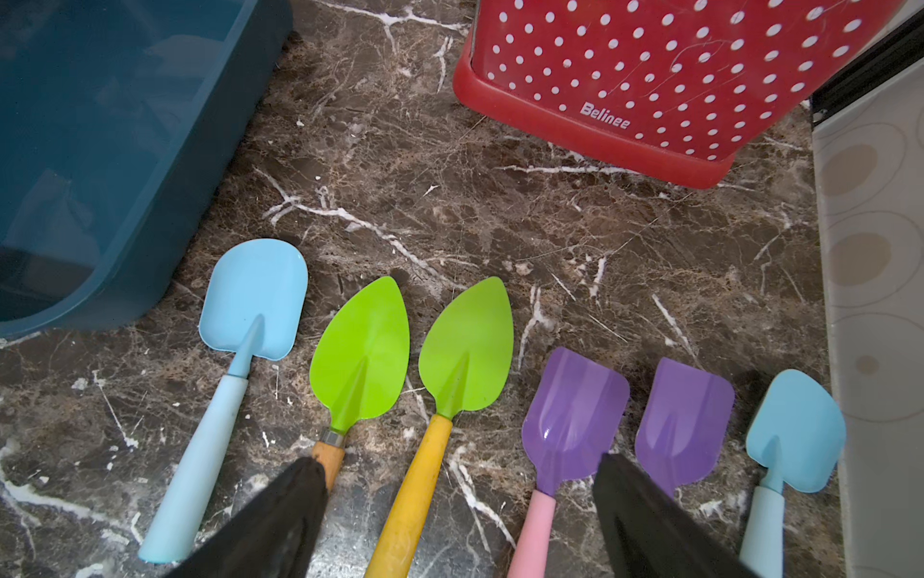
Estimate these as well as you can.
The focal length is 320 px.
After a pan to centre the red dotted toaster at x=649, y=75 that stops halfway, on which side of centre does the red dotted toaster at x=649, y=75 remain, right or left?
Right
Cutting the photo along a vertical line between the yellow handle at x=416, y=496 and the red dotted toaster at x=649, y=75, which half, right or left, would the yellow handle at x=416, y=496 end up in?
Left
Suppose a haze effect is added that grows stronger toward the bottom of the picture; which of the red dotted toaster at x=649, y=75 or the yellow handle at x=416, y=496 looks hazier?
The yellow handle
